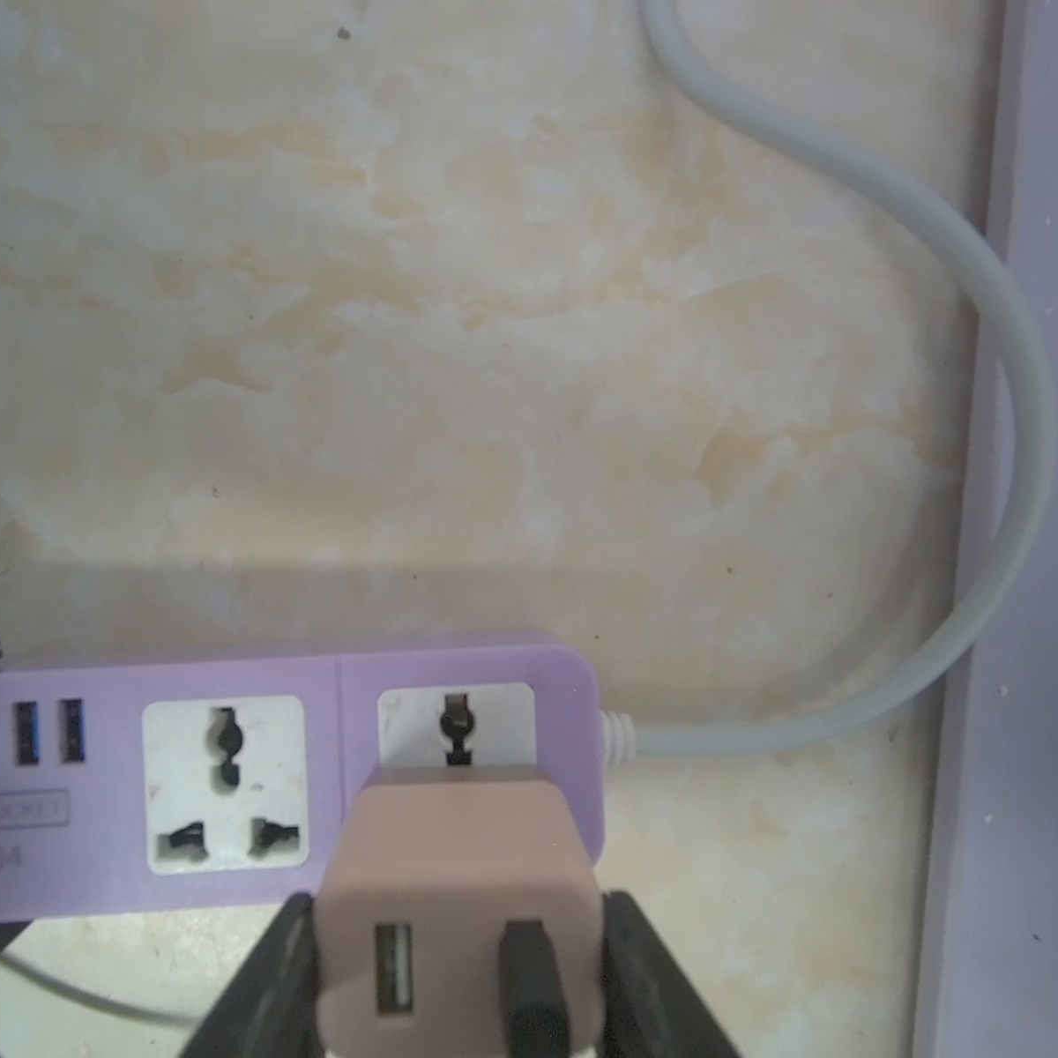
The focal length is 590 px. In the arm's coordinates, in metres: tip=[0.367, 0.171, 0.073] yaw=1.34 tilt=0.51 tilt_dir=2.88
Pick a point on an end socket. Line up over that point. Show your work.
End socket: pixel (456, 724)
Spot straight below the gripper: (462, 883)
Gap right in the picture ~ -0.001 m
Gap up in the picture ~ 0.017 m
Picture right, in the arm's axes = (cos(yaw), sin(yaw)) = (cos(1.34), sin(1.34)) = (0.229, 0.973)
Picture up, in the arm's axes = (-sin(yaw), cos(yaw)) = (-0.973, 0.229)
Move = gap right * picture right + gap up * picture up = -0.001 * (0.229, 0.973) + 0.017 * (-0.973, 0.229) = (-0.017, 0.003) m
Goal = tip + move = (0.367, 0.171) + (-0.017, 0.003) = (0.350, 0.174) m
Length of the move = sqrt((-0.017)**2 + 0.003**2) = 0.017 m
Already lined up (within 0.02 m)? 0.017 < 0.02, so yes
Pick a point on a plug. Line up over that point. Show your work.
Plug: pixel (454, 852)
Spot straight below the gripper: (462, 883)
Gap right in the picture ~ -0.002 m
Gap up in the picture ~ 0.009 m
Picture right, in the arm's axes = (cos(yaw), sin(yaw)) = (cos(1.34), sin(1.34)) = (0.229, 0.973)
Picture up, in the arm's axes = (-sin(yaw), cos(yaw)) = (-0.973, 0.229)
Move = gap right * picture right + gap up * picture up = -0.002 * (0.229, 0.973) + 0.009 * (-0.973, 0.229) = (-0.009, 0.000) m
Goal = tip + move = (0.367, 0.171) + (-0.009, 0.000) = (0.358, 0.171) m
Length of the move = sqrt((-0.009)**2 + 0.000**2) = 0.009 m
Already lined up (within 0.02 m)? 0.009 < 0.02, so yes
